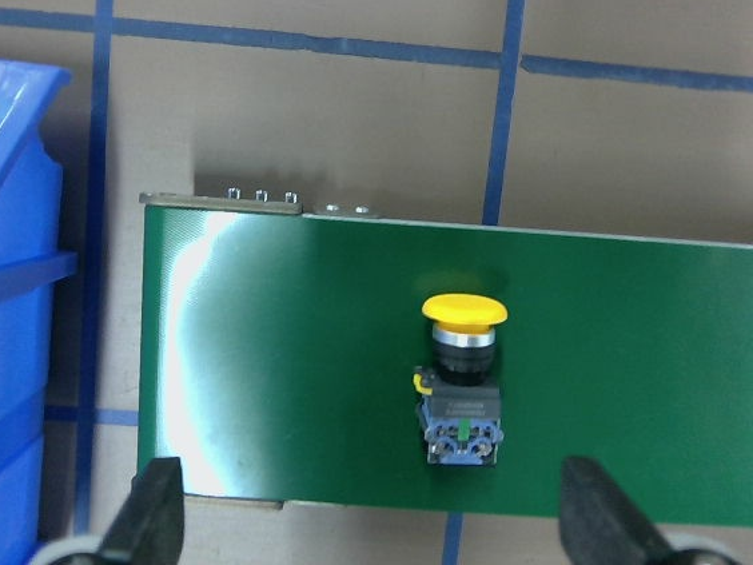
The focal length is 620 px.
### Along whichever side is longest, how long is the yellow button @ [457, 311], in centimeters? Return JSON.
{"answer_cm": 3.9}

